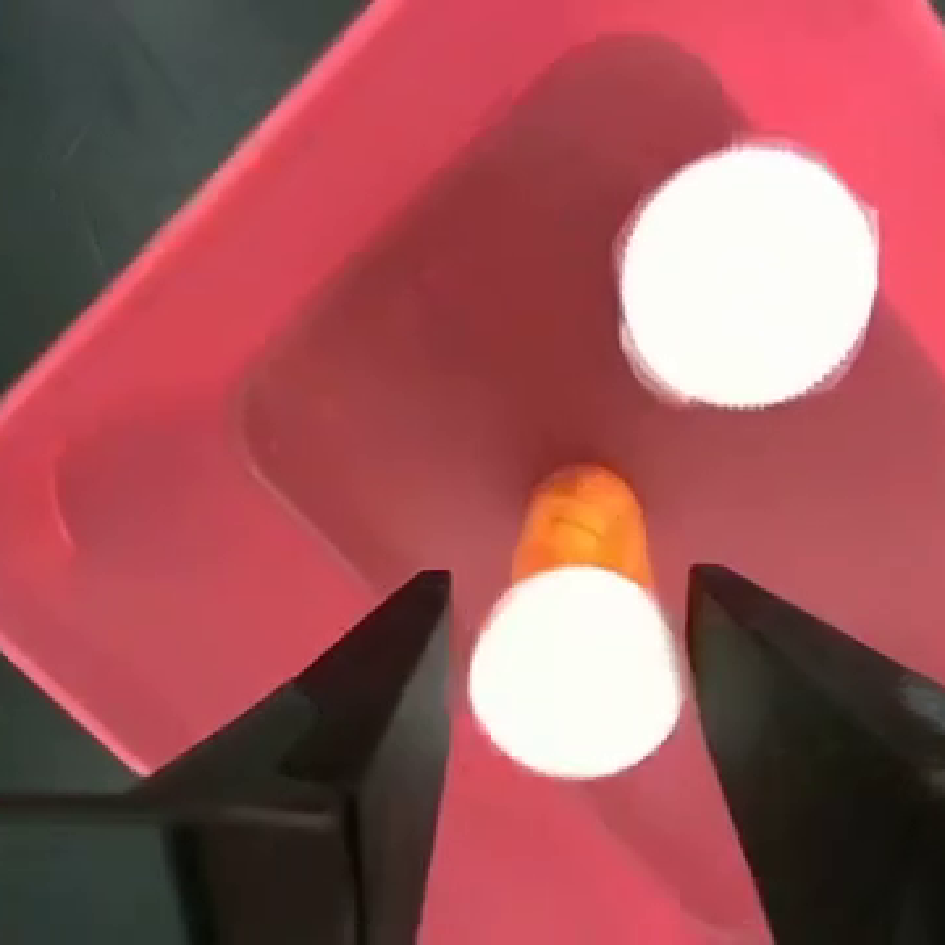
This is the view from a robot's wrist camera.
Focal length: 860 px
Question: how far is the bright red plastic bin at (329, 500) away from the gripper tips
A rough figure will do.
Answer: 8 centimeters

